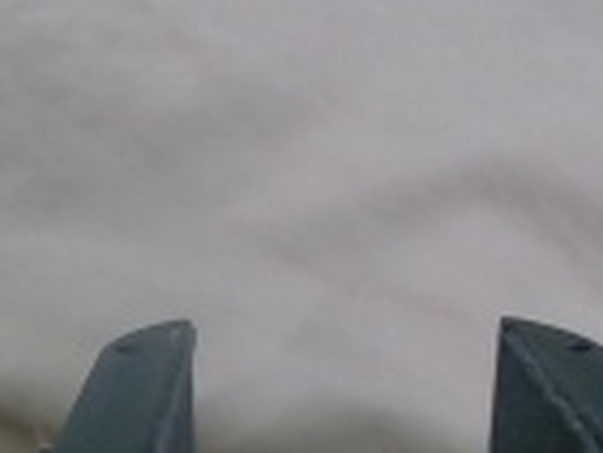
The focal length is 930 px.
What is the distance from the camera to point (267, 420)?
13.2 cm

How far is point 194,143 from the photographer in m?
0.17

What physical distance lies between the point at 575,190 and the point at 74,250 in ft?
0.34

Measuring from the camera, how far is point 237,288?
160 mm

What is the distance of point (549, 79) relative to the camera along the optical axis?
8.47 inches

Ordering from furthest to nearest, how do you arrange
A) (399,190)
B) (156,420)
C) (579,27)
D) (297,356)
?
1. (579,27)
2. (399,190)
3. (297,356)
4. (156,420)

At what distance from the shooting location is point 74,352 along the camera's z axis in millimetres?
137

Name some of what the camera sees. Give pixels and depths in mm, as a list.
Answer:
- tan cloth (378, 100): 196 mm

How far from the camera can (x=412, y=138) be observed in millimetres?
191

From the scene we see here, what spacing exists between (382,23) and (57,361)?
0.11 meters

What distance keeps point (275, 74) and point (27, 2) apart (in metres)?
0.05

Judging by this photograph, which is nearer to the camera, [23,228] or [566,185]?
[23,228]

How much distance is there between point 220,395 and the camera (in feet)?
0.44

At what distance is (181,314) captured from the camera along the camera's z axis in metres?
0.15

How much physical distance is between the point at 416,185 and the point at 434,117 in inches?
0.79

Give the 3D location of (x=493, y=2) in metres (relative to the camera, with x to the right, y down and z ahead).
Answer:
(0.045, -0.052, 0.228)

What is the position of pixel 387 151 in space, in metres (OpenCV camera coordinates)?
(0.017, -0.014, 0.186)

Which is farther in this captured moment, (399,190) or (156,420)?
(399,190)
